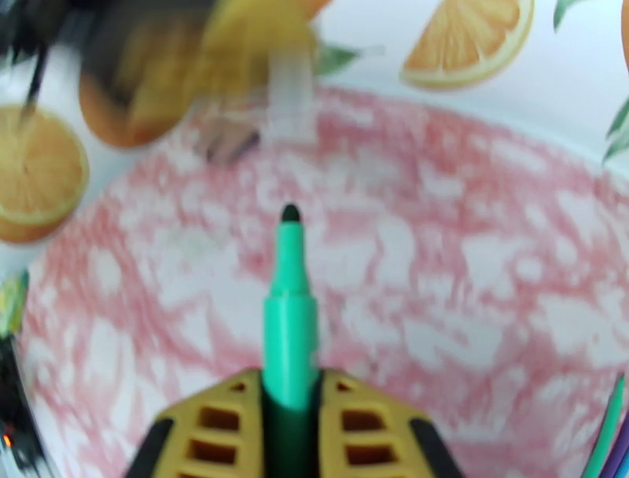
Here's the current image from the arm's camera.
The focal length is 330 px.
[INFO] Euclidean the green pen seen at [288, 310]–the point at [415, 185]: 31 centimeters
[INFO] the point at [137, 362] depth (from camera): 27 centimeters
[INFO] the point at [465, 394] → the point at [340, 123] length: 39 centimeters
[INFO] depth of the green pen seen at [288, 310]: 8 centimeters
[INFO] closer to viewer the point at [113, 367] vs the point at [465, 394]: the point at [465, 394]
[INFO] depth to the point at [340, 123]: 46 centimeters
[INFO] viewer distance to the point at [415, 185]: 35 centimeters
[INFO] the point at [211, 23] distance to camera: 7 centimeters
